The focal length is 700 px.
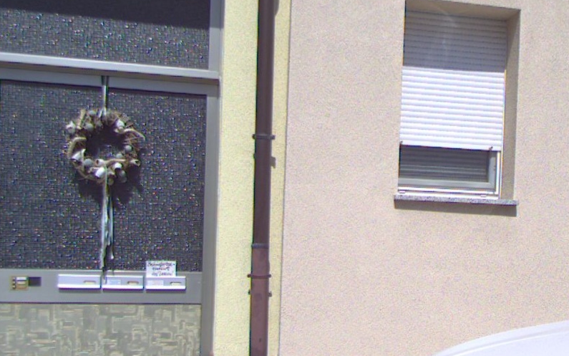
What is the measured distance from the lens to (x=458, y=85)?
16.5 ft

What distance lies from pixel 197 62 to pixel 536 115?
232cm

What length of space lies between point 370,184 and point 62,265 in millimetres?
2051

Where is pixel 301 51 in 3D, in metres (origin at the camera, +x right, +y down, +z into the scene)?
(0.12, -0.76, 4.58)

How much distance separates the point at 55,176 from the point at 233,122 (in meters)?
1.19

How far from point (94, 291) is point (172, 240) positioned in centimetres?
59

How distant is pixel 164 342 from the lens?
4791 mm

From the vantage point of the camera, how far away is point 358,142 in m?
4.61

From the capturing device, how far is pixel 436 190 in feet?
16.4

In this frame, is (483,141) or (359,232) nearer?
(359,232)

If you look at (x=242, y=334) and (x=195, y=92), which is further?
(x=195, y=92)

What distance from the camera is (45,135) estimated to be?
474 cm

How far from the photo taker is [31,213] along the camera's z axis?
4.72m

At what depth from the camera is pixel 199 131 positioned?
4863 mm

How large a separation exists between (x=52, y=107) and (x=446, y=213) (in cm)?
263

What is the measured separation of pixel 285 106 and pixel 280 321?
1329mm

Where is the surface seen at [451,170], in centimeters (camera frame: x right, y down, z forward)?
(121, -5, 504)

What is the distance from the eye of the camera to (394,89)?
16.2 feet

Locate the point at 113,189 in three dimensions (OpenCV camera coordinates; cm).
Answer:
(-111, 8, 485)

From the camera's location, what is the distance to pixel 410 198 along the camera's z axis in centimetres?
466

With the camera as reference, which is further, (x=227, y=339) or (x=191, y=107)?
(x=191, y=107)
